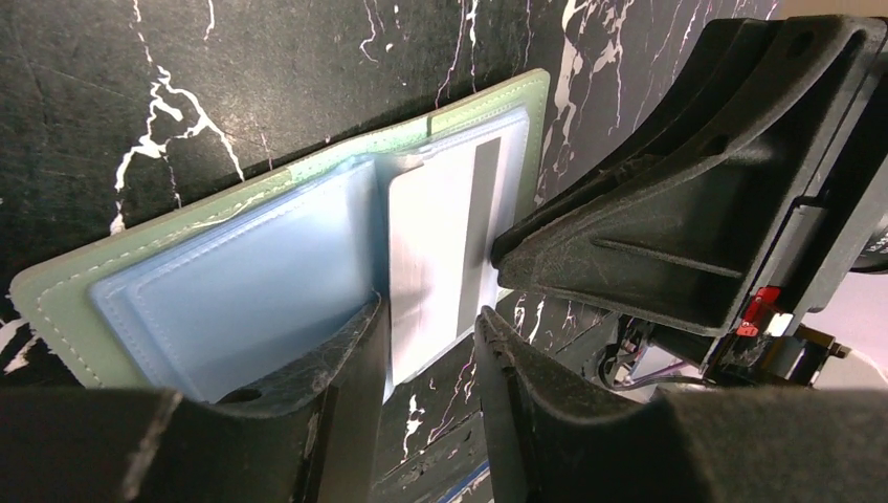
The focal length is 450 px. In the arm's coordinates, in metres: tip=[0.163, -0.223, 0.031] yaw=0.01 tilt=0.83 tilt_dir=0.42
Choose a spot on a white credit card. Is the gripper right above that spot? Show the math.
White credit card: pixel (454, 194)
Going straight down, the gripper lands at: (406, 295)
Error right in the picture ≈ 0.023 m
Error up in the picture ≈ 0.031 m
Picture right, in the arm's axes = (cos(yaw), sin(yaw)) = (cos(0.01), sin(0.01)) = (1.000, 0.010)
Picture up, in the arm's axes = (-sin(yaw), cos(yaw)) = (-0.010, 1.000)
Move = error right · picture right + error up · picture up = 0.023 · (1.000, 0.010) + 0.031 · (-0.010, 1.000) = (0.023, 0.031) m
Target = tip + move = (0.163, -0.223) + (0.023, 0.031) = (0.186, -0.192) m
Distance to move = √(0.023² + 0.031²) = 0.039 m
Lined up (within 0.02 m)? 0.039 ≥ 0.02, so no
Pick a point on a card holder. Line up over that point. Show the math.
Card holder: pixel (229, 304)
Going straight down, the gripper lands at: (406, 295)
Error right in the picture ≈ -0.054 m
Error up in the picture ≈ 0.024 m
Picture right, in the arm's axes = (cos(yaw), sin(yaw)) = (cos(0.01), sin(0.01)) = (1.000, 0.010)
Picture up, in the arm's axes = (-sin(yaw), cos(yaw)) = (-0.010, 1.000)
Move = error right · picture right + error up · picture up = -0.054 · (1.000, 0.010) + 0.024 · (-0.010, 1.000) = (-0.054, 0.023) m
Target = tip + move = (0.163, -0.223) + (-0.054, 0.023) = (0.109, -0.200) m
Distance to move = √((-0.054)² + 0.023²) = 0.059 m
Lined up to begin with (within 0.02 m)? 0.059 ≥ 0.02, so no
